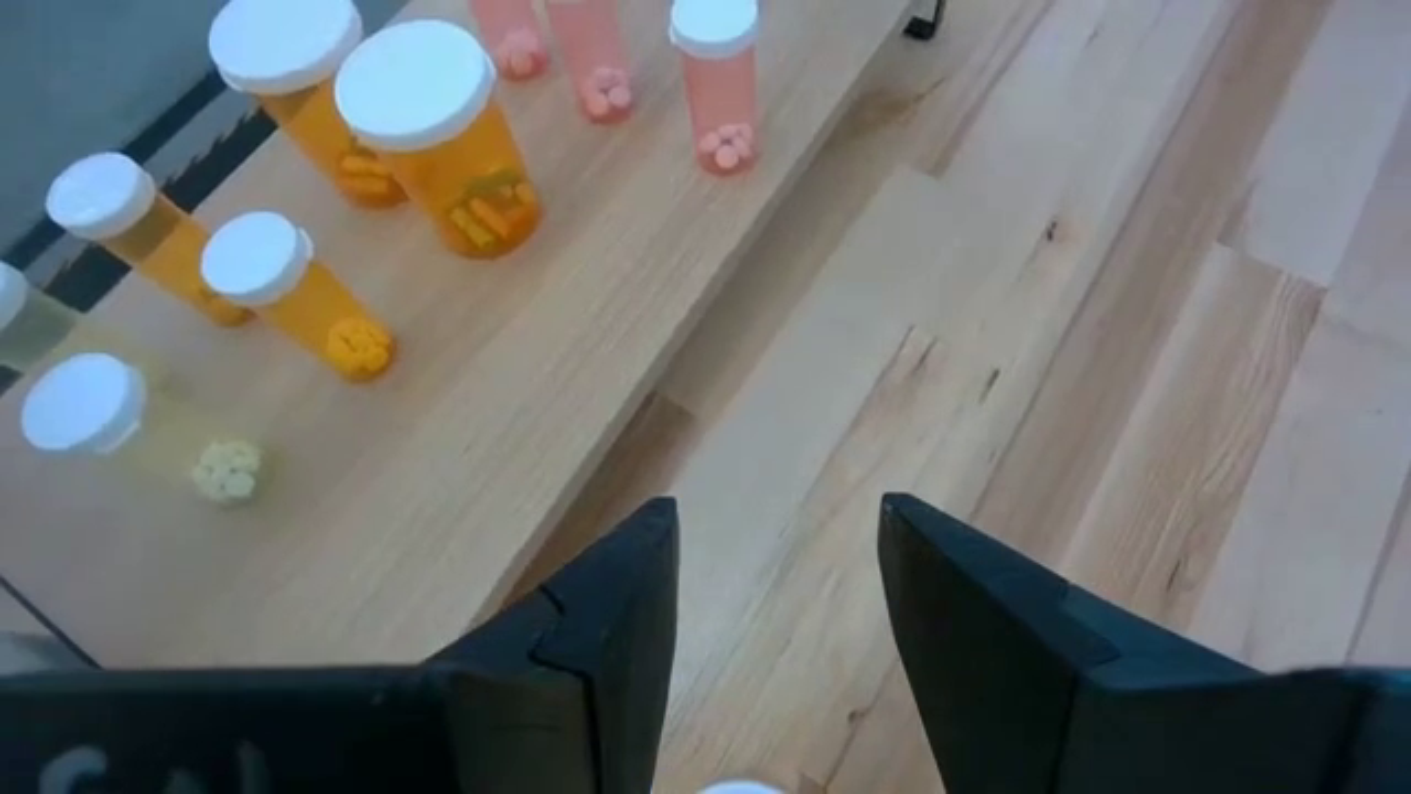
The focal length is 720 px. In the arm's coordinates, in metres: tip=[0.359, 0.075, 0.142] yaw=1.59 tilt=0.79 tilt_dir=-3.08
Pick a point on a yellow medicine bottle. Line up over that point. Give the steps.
Yellow medicine bottle: pixel (261, 267)
Spot straight below the gripper: (765, 648)
Gap right in the image ~ -0.134 m
Gap up in the image ~ 0.087 m
Image right, in the arm's axes = (cos(yaw), sin(yaw)) = (cos(1.59), sin(1.59)) = (-0.019, 1.000)
Image up, in the arm's axes = (-sin(yaw), cos(yaw)) = (-1.000, -0.019)
Move = gap right * image right + gap up * image up = -0.134 * (-0.019, 1.000) + 0.087 * (-1.000, -0.019) = (-0.084, -0.136) m
New position = tip + move = (0.359, 0.075) + (-0.084, -0.136) = (0.275, -0.061) m
Length of the move = sqrt((-0.084)**2 + (-0.136)**2) = 0.160 m
Already lined up (within 0.02 m)? 0.160 >= 0.02, so no
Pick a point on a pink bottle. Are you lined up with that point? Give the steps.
Pink bottle: pixel (722, 54)
Spot straight below the gripper: (765, 648)
Gap right in the image ~ -0.009 m
Gap up in the image ~ 0.159 m
Image right, in the arm's axes = (cos(yaw), sin(yaw)) = (cos(1.59), sin(1.59)) = (-0.019, 1.000)
Image up, in the arm's axes = (-sin(yaw), cos(yaw)) = (-1.000, -0.019)
Move = gap right * image right + gap up * image up = -0.009 * (-0.019, 1.000) + 0.159 * (-1.000, -0.019) = (-0.159, -0.012) m
New position = tip + move = (0.359, 0.075) + (-0.159, -0.012) = (0.200, 0.063) m
Length of the move = sqrt((-0.159)**2 + (-0.012)**2) = 0.159 m
Lined up (within 0.02 m)? 0.159 >= 0.02, so no
